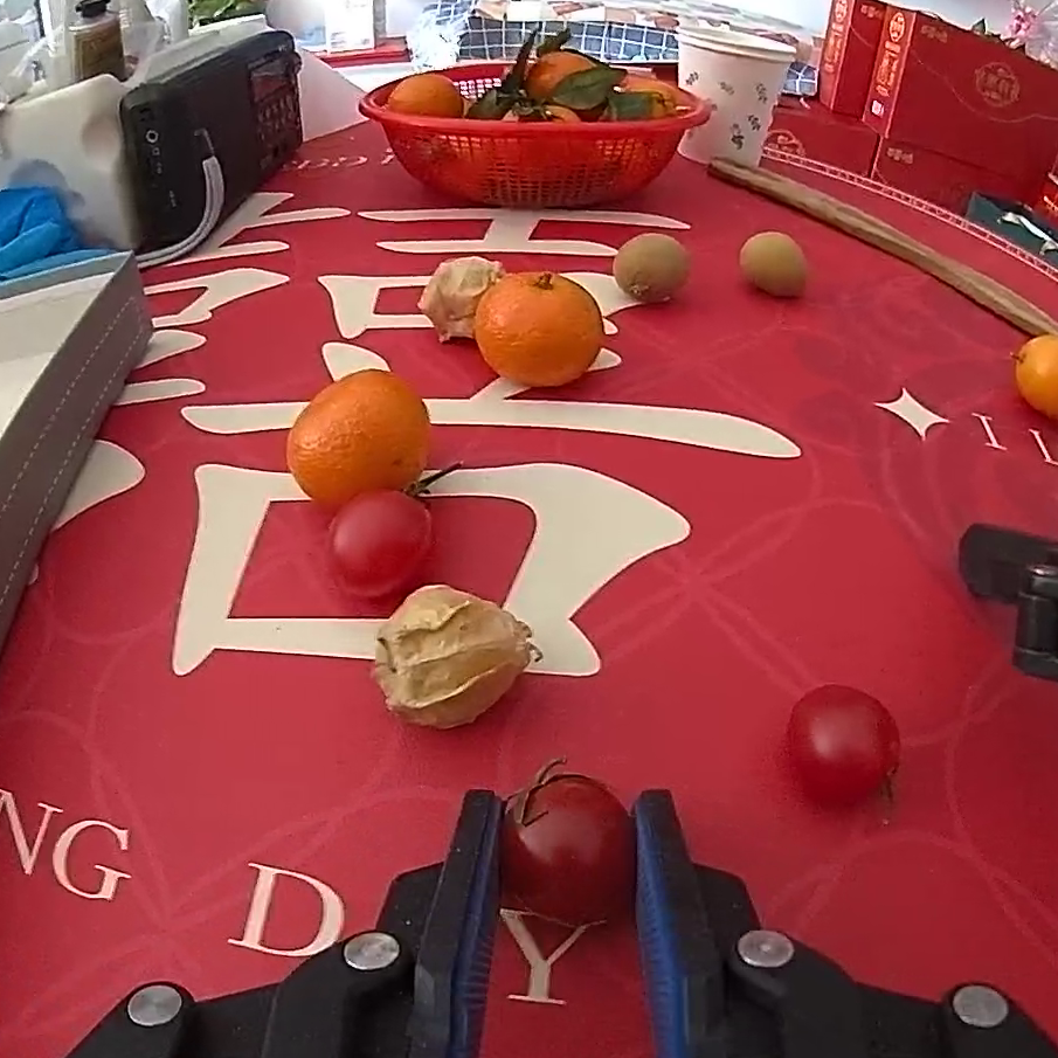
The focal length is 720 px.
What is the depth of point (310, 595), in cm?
15.4
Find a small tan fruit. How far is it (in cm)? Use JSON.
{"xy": [772, 261], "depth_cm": 23.4}
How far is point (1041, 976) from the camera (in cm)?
11.0
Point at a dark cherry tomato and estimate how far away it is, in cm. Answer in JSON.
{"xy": [382, 530], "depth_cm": 14.3}
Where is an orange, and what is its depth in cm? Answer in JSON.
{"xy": [362, 435], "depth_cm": 14.8}
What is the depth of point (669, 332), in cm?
22.5
